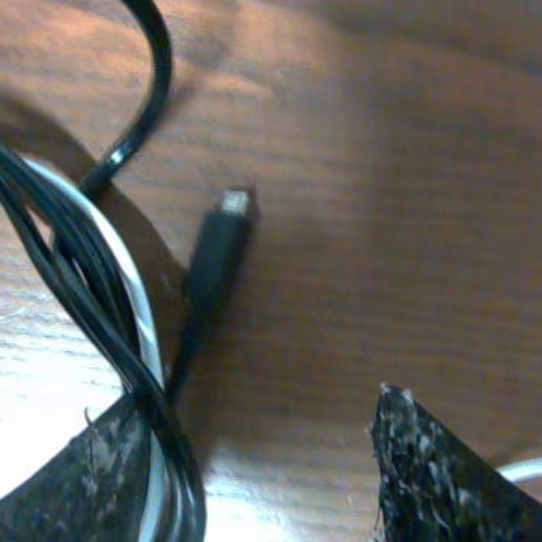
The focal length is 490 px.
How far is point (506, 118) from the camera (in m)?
0.125
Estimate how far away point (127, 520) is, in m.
0.083
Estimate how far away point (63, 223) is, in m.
0.110
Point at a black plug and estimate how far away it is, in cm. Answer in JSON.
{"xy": [207, 283], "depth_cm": 12.0}
